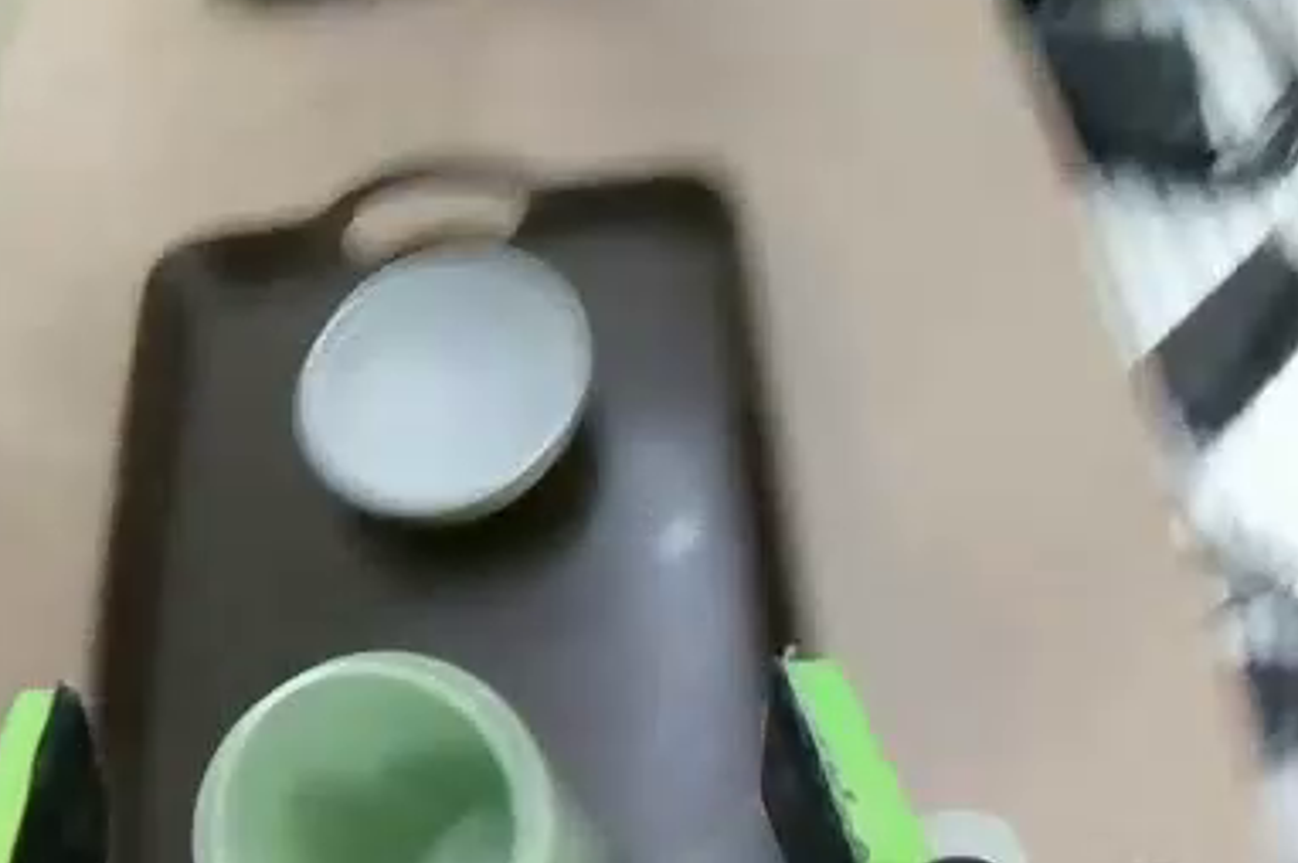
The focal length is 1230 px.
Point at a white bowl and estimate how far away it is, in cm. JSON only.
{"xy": [443, 392], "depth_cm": 51.7}
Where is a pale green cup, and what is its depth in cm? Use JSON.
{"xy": [395, 854], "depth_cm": 39.3}
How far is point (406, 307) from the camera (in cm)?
51.6
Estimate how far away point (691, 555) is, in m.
0.477
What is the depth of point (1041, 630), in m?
0.433
